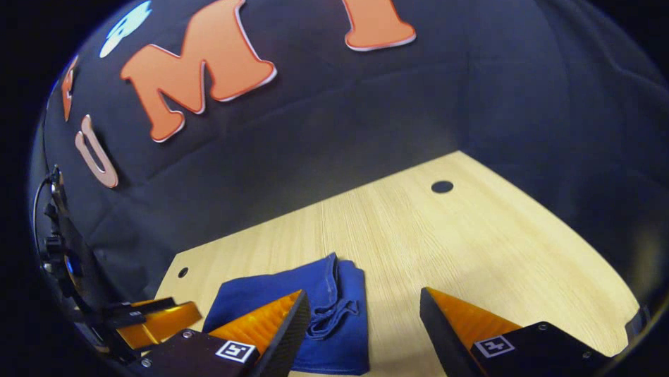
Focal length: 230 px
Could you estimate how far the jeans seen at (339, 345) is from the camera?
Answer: around 25.2 centimeters
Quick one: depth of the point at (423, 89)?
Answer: around 47.9 centimeters
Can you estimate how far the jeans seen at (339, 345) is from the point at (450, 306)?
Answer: around 24.0 centimeters
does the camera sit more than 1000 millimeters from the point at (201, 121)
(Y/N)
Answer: N
